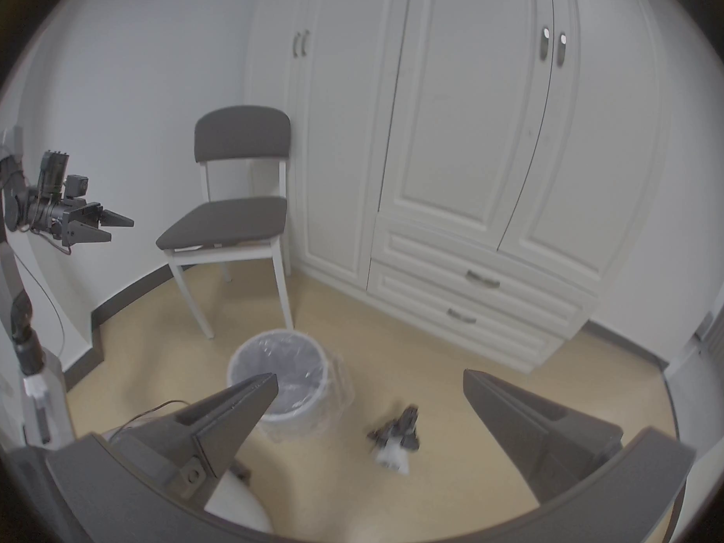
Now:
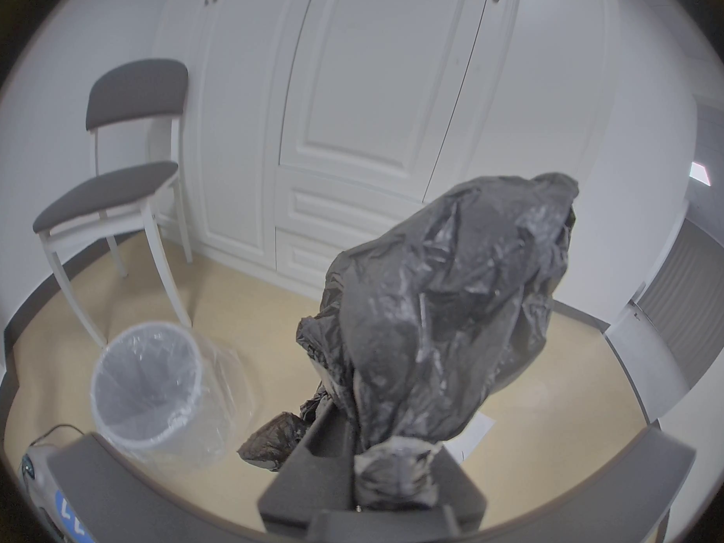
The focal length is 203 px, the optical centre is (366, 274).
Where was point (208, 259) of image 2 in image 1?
[306, 275]
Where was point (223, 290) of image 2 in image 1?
[319, 302]
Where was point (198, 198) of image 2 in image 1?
[303, 226]
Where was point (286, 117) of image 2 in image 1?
[386, 172]
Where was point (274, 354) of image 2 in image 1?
[362, 360]
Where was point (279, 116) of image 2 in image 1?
[379, 171]
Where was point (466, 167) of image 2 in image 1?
[534, 223]
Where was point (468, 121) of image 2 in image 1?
[538, 184]
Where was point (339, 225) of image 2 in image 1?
[426, 263]
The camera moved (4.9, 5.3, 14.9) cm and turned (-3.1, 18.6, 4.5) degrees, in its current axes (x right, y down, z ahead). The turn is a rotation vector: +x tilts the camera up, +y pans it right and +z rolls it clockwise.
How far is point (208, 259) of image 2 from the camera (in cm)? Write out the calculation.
Match in image 1: (306, 275)
Lens distortion: too large to triangulate
Depth by eye ≈ 76.9 cm
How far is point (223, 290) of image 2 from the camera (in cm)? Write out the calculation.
Match in image 1: (319, 302)
Lens distortion: too large to triangulate
Depth by eye ≈ 66.7 cm
